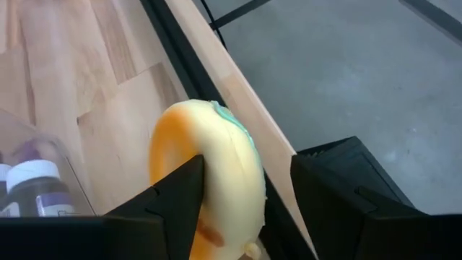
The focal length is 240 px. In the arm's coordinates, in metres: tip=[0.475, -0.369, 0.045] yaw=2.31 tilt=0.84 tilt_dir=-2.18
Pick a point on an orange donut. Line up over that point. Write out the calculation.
Orange donut: pixel (209, 180)
Where the gripper would land: (252, 169)
Gap right in the image ≈ -0.016 m
Gap up in the image ≈ -0.007 m
Image right, in the arm's axes = (cos(yaw), sin(yaw)) = (cos(2.31), sin(2.31)) = (-0.674, 0.739)
Image up, in the arm's axes = (-sin(yaw), cos(yaw)) = (-0.739, -0.674)
Move = gap right · image right + gap up · image up = -0.016 · (-0.674, 0.739) + (-0.007) · (-0.739, -0.674) = (0.016, -0.007) m
New position = tip + move = (0.475, -0.369) + (0.016, -0.007) = (0.491, -0.376) m
Distance to move = √(0.016² + (-0.007)²) = 0.017 m
Lined up to begin with (within 0.02 m)? 0.017 < 0.02, so yes
